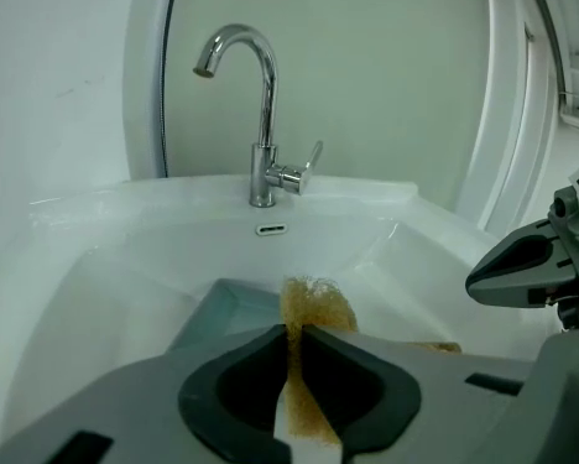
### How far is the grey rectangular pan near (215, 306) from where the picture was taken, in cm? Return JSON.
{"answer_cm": 27.1}

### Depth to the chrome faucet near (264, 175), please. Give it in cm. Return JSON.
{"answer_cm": 31.0}

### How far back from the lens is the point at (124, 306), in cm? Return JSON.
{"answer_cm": 22.5}

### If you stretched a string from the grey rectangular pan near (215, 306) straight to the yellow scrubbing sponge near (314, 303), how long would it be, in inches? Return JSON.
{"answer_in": 8.5}

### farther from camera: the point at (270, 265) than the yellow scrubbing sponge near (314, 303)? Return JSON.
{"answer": true}

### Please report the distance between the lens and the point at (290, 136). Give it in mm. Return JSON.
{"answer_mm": 491}

